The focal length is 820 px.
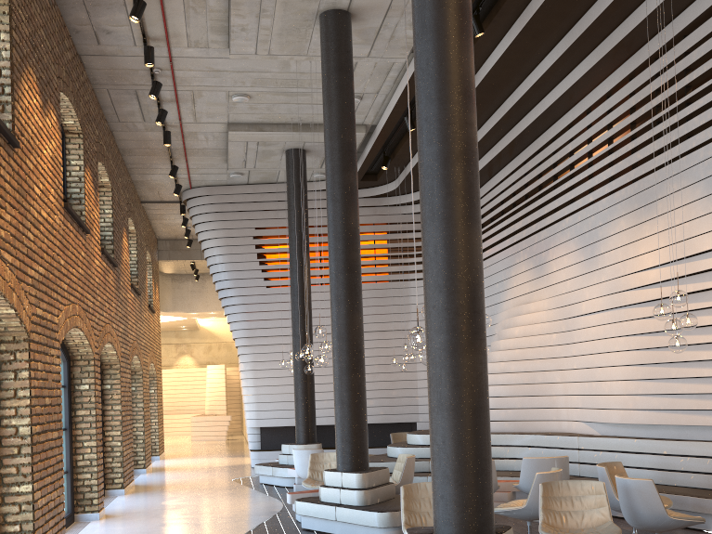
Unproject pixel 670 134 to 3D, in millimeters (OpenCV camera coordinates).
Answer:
(3367, -1402, 9025)

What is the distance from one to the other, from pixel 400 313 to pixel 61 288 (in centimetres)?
961

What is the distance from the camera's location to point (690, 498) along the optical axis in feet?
27.8

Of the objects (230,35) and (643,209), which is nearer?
(643,209)

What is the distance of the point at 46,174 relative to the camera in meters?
8.63

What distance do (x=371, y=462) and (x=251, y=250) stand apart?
7.21 metres

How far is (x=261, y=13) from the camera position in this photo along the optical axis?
32.3 feet

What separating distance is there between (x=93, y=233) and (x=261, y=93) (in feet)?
10.8

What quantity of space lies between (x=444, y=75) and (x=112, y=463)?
10.6 metres

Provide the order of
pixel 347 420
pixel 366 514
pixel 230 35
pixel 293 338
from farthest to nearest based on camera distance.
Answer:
pixel 293 338, pixel 230 35, pixel 347 420, pixel 366 514

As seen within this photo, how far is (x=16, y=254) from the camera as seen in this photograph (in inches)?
280

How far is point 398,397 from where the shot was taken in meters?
17.3

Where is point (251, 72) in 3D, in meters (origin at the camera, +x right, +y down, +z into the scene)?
(-1.48, -2.70, 11.91)

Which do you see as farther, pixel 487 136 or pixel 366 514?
pixel 487 136

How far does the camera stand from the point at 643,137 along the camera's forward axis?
9.59m

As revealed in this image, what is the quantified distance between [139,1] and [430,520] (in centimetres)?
640

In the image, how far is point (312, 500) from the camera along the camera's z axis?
938cm

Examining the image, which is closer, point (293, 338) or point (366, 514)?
point (366, 514)

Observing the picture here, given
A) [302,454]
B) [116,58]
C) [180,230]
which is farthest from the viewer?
[180,230]

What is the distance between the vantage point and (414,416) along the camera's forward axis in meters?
17.2

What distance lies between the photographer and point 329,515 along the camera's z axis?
8916 millimetres

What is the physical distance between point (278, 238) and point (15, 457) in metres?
12.4

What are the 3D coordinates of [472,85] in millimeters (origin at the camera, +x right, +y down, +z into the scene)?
(713, -1102, 5212)
